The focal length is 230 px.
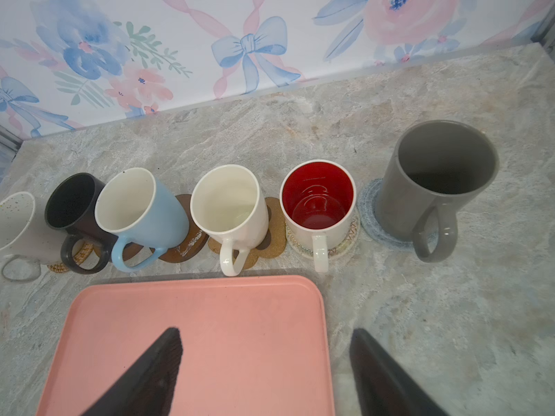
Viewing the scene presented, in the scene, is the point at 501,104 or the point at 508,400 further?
the point at 501,104

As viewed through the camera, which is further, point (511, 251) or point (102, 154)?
point (102, 154)

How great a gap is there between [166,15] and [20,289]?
0.514m

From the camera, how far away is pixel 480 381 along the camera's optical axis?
24.8 centimetres

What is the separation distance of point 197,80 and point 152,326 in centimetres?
43.6

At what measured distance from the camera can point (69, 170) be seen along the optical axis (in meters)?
0.500

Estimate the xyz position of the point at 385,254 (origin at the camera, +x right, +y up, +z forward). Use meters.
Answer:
(0.141, -0.058, 0.313)

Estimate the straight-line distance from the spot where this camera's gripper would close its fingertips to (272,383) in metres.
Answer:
0.226

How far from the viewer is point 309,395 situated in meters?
0.262

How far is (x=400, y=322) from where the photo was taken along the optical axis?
0.279 m

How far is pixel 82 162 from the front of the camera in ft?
1.649

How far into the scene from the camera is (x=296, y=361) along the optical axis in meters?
0.277

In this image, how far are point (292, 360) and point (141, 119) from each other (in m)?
0.552

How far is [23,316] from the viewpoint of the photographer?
36.9cm

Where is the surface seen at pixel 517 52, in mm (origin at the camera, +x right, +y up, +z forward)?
(404, 245, 413)

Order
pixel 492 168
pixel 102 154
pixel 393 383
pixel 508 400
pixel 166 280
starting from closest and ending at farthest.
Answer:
1. pixel 393 383
2. pixel 492 168
3. pixel 508 400
4. pixel 166 280
5. pixel 102 154

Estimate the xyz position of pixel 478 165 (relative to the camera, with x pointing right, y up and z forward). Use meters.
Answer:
(0.189, 0.037, 0.229)

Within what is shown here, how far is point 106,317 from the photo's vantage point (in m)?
0.341

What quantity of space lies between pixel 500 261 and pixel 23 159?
94.3 centimetres

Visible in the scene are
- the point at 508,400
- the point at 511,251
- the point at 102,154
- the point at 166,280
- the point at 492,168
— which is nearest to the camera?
the point at 492,168

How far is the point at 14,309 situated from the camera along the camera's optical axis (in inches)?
14.87

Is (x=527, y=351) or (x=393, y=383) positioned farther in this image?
(x=527, y=351)

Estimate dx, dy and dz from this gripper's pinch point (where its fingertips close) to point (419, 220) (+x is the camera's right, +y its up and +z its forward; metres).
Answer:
(0.153, 0.039, 0.158)

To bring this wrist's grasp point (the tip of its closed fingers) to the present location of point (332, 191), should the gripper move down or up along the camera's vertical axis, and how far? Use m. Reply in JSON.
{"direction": "up", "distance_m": 0.071}

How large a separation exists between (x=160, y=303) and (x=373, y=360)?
13.42 inches

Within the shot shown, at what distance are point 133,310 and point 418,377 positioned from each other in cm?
37.5

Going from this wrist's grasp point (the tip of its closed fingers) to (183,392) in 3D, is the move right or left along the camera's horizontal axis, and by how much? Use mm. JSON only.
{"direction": "left", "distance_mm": 113}
